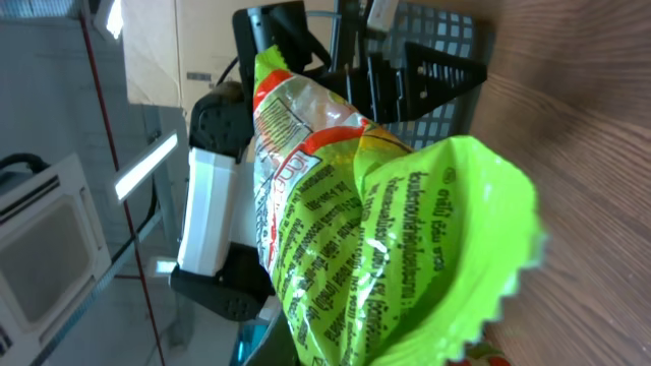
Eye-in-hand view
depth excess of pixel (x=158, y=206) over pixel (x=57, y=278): 4.2 feet
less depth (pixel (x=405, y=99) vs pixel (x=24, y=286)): pixel (x=405, y=99)
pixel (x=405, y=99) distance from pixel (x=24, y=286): 10.4 feet
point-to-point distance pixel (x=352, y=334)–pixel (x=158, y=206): 14.4 feet
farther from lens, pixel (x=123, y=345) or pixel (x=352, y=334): pixel (x=123, y=345)
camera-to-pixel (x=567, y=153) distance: 1.2 feet
